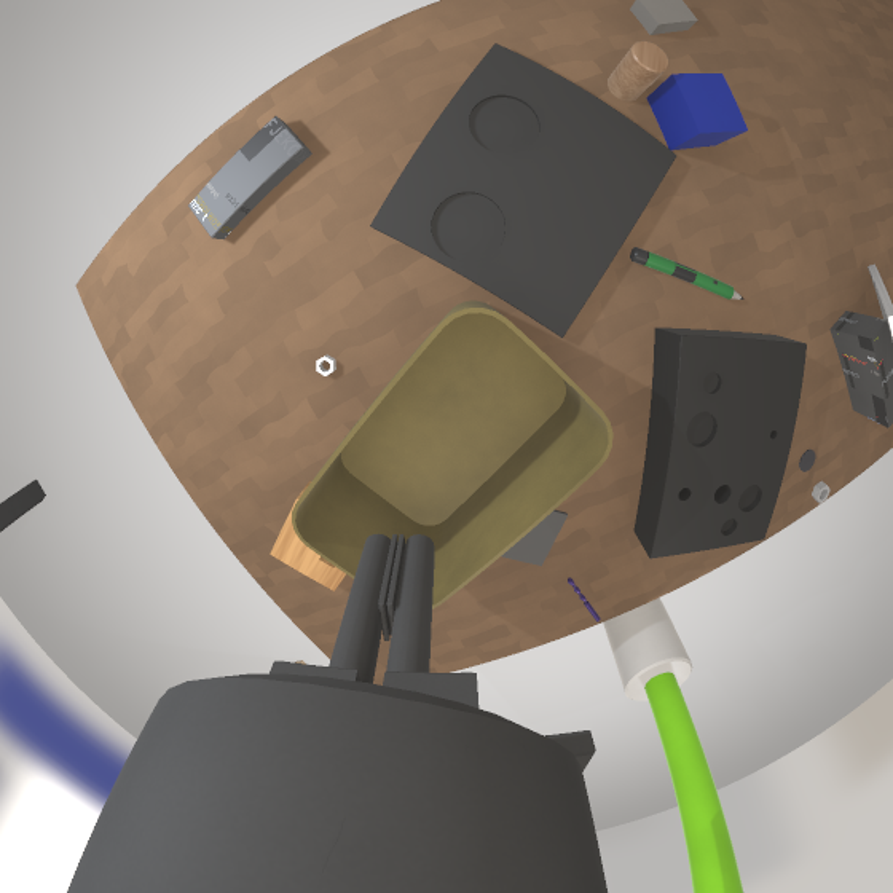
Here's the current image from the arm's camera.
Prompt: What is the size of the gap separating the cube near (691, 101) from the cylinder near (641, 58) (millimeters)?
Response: 6

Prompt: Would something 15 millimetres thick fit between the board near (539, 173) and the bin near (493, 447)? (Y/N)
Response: N

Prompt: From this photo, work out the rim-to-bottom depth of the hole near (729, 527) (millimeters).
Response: 6

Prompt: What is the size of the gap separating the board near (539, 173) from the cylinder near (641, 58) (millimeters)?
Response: 17

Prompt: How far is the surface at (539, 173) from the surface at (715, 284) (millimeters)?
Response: 147

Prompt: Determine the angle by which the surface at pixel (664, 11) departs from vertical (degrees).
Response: 90

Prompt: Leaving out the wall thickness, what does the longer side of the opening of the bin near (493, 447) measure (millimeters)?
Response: 162

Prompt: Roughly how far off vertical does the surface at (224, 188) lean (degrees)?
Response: 90

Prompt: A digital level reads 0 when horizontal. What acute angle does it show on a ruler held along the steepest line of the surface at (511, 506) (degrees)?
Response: 90

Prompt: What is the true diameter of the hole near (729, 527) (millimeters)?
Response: 17

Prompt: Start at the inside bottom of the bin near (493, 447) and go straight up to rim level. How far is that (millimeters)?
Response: 95

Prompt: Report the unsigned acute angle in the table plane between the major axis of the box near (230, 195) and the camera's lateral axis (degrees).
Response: 37

